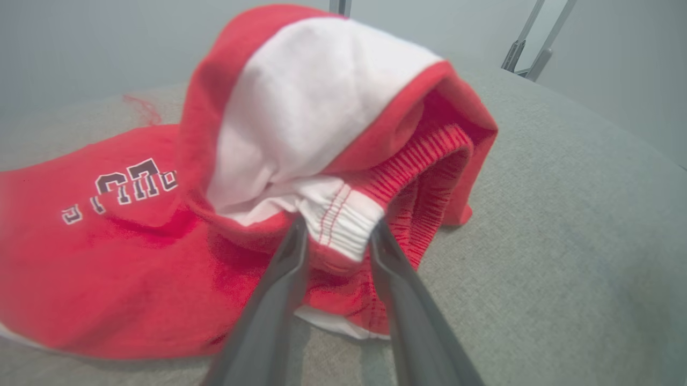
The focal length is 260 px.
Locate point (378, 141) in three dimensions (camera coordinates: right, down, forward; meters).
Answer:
(0.012, -0.020, 0.085)

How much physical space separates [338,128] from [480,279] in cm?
13.2

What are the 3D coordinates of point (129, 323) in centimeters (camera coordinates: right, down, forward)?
(-8.1, 4.5, 9.8)

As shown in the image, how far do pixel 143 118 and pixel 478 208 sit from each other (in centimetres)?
28.2

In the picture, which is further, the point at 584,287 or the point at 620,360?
the point at 584,287

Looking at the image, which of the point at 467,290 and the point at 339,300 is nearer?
the point at 339,300

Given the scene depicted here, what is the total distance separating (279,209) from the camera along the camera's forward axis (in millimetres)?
104

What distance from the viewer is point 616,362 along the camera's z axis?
0.457 feet

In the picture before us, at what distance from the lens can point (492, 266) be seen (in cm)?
16.6

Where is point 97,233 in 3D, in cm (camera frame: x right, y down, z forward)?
(-11.5, 1.3, 12.1)

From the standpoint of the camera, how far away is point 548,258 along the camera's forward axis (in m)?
0.178

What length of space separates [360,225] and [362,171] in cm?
2.0

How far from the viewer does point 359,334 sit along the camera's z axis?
0.122 m

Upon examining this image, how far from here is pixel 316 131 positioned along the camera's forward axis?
3.35 inches

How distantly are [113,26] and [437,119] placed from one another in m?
0.584

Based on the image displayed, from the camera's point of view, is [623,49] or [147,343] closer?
[147,343]

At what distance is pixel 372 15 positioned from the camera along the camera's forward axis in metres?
0.675

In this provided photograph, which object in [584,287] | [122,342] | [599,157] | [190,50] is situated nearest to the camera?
[122,342]

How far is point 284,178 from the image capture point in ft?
0.321

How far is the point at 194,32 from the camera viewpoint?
1.605 ft

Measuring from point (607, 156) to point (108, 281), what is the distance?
1.458ft

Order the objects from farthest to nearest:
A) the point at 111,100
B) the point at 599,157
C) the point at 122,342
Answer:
the point at 599,157 → the point at 111,100 → the point at 122,342

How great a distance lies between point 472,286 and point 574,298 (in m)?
0.071
